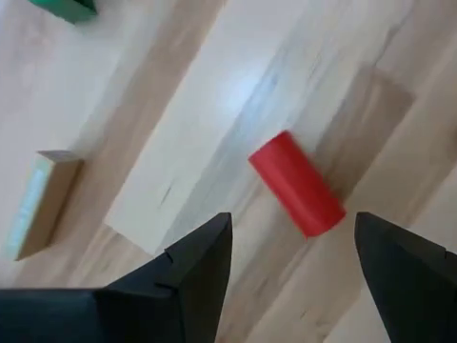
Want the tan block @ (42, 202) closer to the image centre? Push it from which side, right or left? left
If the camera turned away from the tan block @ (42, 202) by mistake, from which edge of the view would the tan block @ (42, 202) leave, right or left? left
